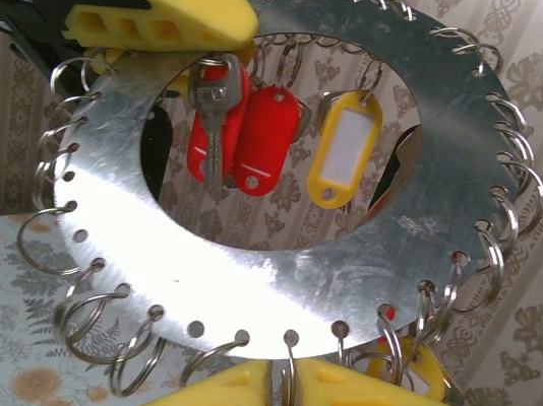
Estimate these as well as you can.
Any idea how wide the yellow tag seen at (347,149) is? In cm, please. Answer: I'd put it at 2.1 cm.
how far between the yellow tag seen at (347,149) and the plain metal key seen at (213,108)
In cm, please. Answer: ~5.4 cm
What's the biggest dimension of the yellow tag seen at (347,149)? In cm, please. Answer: My estimate is 4.9 cm.
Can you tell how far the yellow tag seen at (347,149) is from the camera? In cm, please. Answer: Around 15.8 cm.
